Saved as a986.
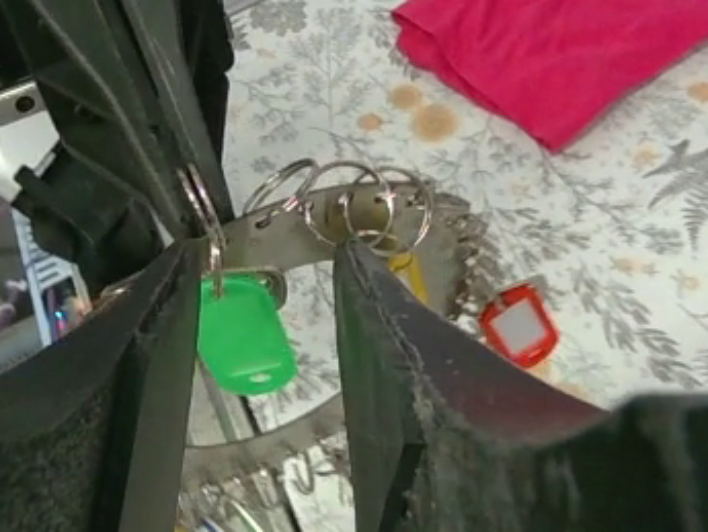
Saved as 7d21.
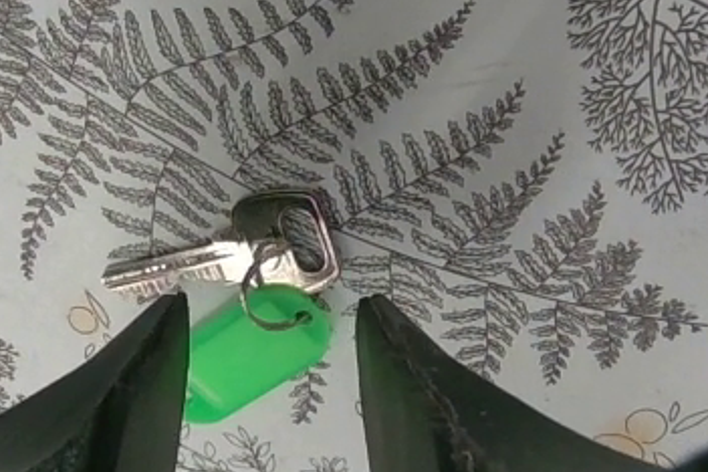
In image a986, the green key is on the left.
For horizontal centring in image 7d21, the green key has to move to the right.
